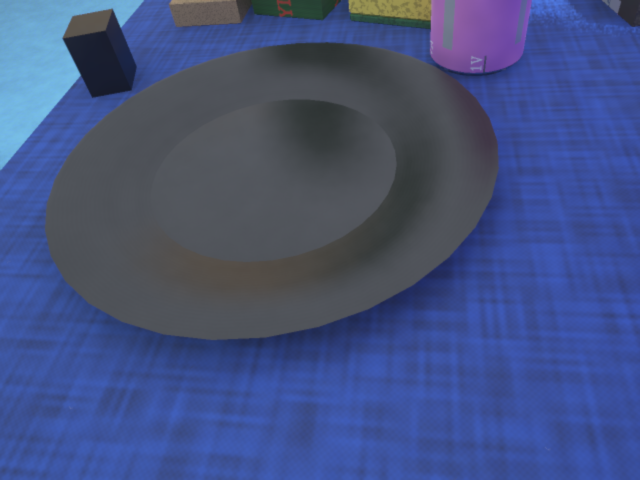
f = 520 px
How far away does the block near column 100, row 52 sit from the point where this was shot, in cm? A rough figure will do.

39 centimetres

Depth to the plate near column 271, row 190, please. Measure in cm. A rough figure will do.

30 centimetres

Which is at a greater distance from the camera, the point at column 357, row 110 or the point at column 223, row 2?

The point at column 223, row 2

